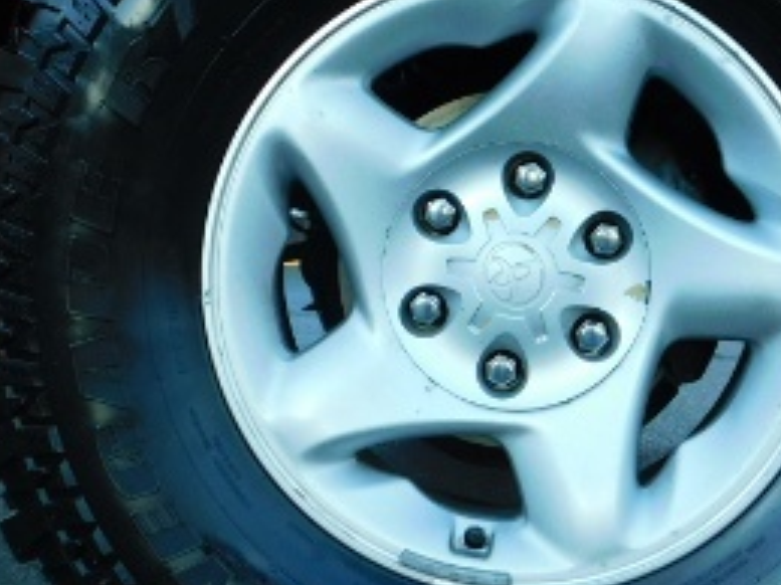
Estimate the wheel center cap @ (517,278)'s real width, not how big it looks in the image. 0.18 metres.
